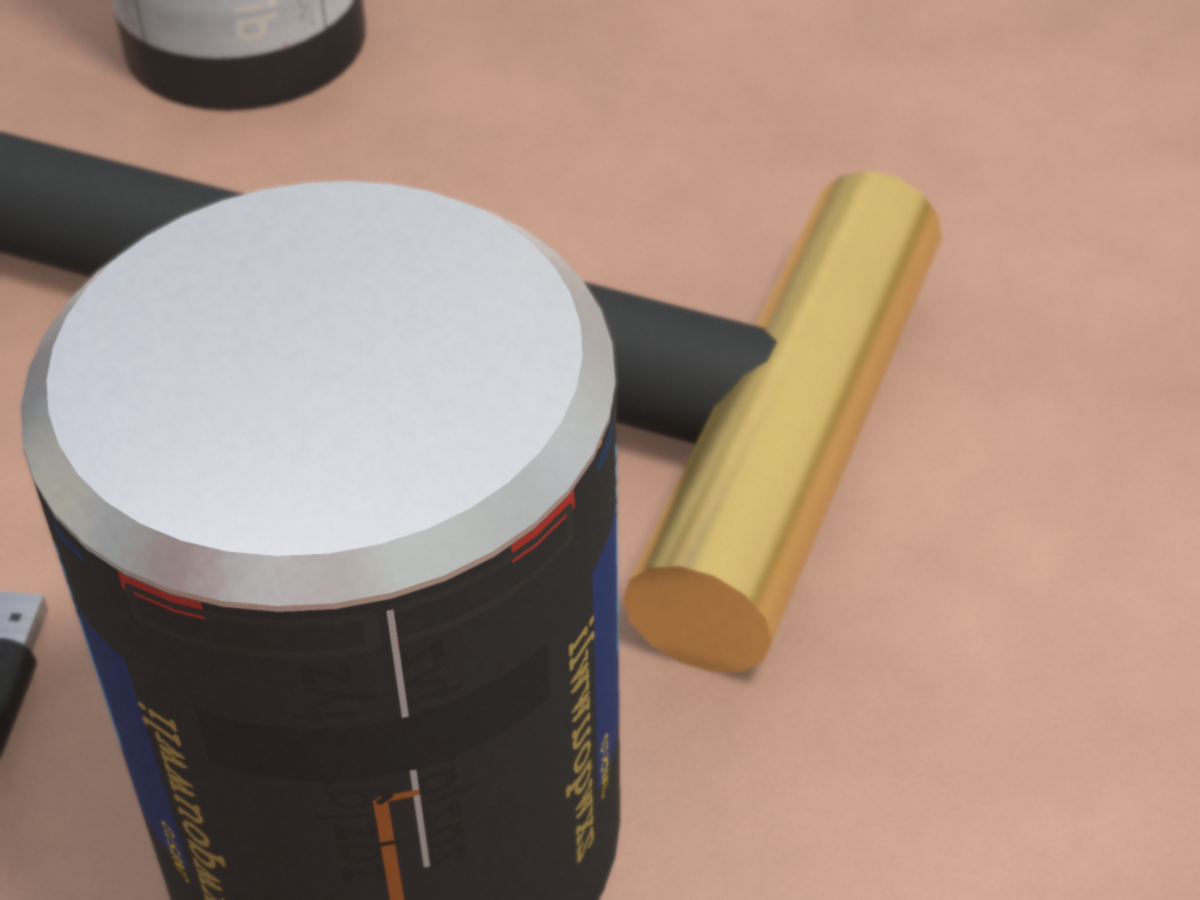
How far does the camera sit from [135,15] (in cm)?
45.0

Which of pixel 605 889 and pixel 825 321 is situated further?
pixel 825 321

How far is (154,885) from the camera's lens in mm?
323

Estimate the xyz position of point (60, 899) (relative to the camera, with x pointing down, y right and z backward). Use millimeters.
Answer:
(72, -86, -321)

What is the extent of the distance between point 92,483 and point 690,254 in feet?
0.69

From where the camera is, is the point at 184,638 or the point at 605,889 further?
the point at 605,889

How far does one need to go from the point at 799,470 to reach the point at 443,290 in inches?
4.40

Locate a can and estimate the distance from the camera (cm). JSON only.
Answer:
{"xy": [345, 545], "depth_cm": 22.7}

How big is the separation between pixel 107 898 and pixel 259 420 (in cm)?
11.7

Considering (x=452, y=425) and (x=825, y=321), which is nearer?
(x=452, y=425)

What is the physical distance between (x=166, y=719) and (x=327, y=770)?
21 mm

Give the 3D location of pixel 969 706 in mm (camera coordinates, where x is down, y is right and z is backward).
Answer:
(44, 64, -345)

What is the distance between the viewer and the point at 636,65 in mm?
471

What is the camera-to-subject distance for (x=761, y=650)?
0.34 metres

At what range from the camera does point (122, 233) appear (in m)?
0.40

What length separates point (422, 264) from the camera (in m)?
0.26

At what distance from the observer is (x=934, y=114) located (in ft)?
1.50

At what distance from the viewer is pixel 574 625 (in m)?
0.26
